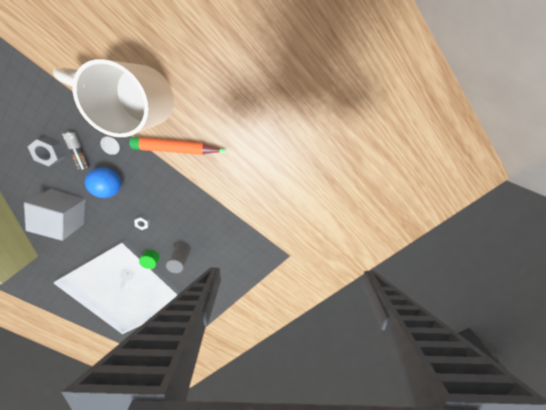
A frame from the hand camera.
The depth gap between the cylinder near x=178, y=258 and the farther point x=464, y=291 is 39.6 in.
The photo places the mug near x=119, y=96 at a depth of 12.5 in.
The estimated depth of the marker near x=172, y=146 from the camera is 13.2 in.
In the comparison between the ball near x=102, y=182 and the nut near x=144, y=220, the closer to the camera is the ball.
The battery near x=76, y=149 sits 13.3 in from the camera.
